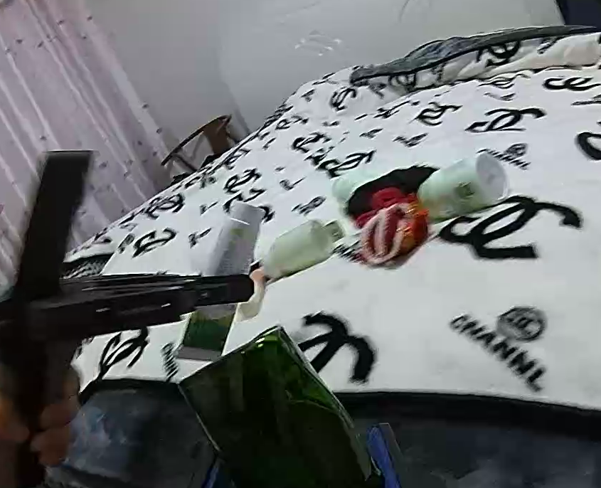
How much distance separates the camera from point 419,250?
34.1cm

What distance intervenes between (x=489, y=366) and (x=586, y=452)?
0.07 meters

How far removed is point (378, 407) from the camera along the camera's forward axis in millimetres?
220

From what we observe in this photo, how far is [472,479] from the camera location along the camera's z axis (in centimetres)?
17.0

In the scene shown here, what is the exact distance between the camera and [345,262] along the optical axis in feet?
1.29

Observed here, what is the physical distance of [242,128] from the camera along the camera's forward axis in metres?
2.64

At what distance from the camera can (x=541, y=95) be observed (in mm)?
554

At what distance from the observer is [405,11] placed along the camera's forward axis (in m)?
1.91

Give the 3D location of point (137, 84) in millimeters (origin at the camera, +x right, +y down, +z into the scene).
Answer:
(-1083, -1132, 2709)

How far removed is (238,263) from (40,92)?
2335 mm

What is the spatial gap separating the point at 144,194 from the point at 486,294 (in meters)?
2.37

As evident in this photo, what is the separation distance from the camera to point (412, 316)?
0.27 metres

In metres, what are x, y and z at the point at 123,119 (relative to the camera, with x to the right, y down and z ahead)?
(-1.084, -0.821, 2.510)

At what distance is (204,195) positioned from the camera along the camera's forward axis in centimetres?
102.5

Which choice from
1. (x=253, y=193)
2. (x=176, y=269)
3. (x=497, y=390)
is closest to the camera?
(x=497, y=390)

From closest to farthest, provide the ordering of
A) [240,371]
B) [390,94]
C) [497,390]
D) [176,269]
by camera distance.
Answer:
[240,371], [497,390], [176,269], [390,94]

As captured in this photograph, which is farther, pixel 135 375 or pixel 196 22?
pixel 196 22

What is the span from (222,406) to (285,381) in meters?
0.02

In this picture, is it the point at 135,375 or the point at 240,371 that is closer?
the point at 240,371

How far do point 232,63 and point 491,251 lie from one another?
245.3 centimetres

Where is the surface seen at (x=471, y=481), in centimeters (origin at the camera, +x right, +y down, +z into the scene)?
(8.0, 10.6, 16.9)

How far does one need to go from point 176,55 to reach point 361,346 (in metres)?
2.73

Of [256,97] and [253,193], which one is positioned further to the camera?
[256,97]
